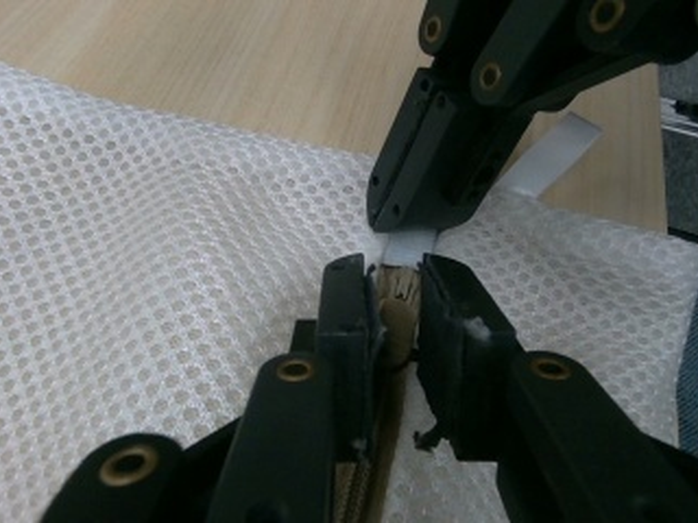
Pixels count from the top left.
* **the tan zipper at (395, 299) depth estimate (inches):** 3.9
